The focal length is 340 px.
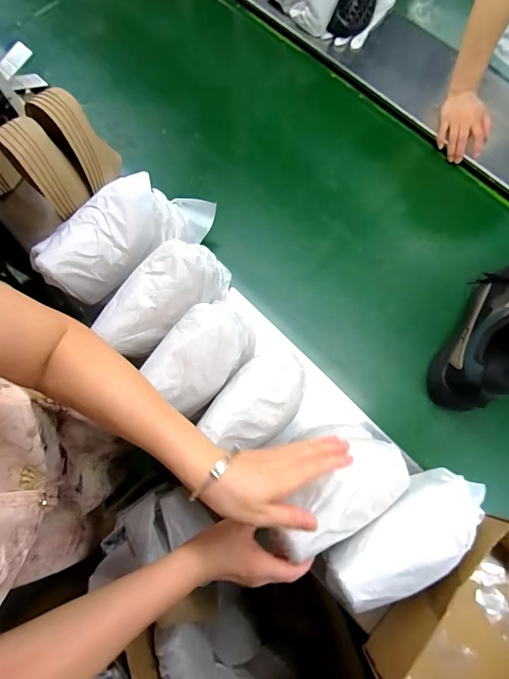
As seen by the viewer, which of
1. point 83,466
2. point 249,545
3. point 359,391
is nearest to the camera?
point 249,545

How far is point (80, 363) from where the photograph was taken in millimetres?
321

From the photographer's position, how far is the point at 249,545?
0.365 metres

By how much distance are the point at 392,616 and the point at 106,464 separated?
2.095ft

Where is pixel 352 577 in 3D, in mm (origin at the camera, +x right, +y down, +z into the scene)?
(112, 273, 385)

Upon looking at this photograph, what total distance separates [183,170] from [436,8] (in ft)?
6.092

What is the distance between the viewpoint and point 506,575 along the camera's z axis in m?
0.500

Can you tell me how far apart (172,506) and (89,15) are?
1190mm

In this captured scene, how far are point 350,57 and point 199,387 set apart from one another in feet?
2.893

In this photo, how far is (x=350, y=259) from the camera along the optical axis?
680mm

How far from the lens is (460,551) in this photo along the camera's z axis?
0.406 m

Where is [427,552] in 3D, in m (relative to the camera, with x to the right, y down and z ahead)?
(0.205, 0.252, 0.398)

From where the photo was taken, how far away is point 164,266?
448 mm

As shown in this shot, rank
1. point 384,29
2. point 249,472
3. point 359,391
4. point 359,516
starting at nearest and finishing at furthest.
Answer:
point 249,472 → point 359,516 → point 359,391 → point 384,29

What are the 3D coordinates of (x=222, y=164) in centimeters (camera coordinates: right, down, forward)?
(-7.0, -39.1, 74.9)

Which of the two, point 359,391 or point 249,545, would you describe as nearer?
point 249,545

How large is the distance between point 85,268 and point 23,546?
326 millimetres

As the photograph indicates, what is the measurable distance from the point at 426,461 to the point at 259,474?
1.305 ft

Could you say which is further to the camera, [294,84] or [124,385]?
[294,84]

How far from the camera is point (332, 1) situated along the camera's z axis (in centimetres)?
78.8

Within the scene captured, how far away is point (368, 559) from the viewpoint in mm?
396

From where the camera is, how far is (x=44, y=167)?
1.721 feet

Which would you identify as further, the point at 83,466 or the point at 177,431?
the point at 83,466
